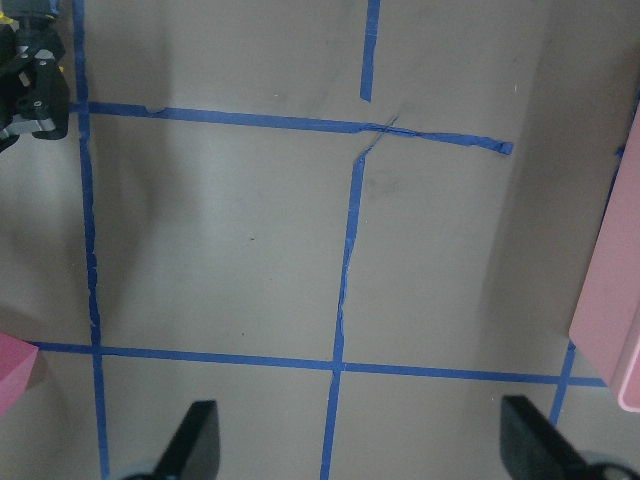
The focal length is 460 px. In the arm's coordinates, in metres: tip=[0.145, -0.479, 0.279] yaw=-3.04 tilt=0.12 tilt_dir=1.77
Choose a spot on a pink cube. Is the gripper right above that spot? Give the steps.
Pink cube: at (18, 354)
Spot straight below the gripper: (333, 237)
Error right in the image: about -0.302 m
Error up in the image: about -0.104 m
Image right, in the arm's axes = (cos(yaw), sin(yaw)) = (cos(-3.04), sin(-3.04)) = (-0.995, -0.101)
Image up, in the arm's axes = (-sin(yaw), cos(yaw)) = (0.101, -0.995)
Move = error right * image right + error up * image up = -0.302 * (-0.995, -0.101) + (-0.104) * (0.101, -0.995) = (0.290, 0.134) m
Goal = tip + move = (0.145, -0.479) + (0.290, 0.134) = (0.435, -0.345) m
Length of the move = sqrt(0.290^2 + 0.134^2) = 0.319 m
Lined up (within 0.02 m)? 0.319 >= 0.02, so no
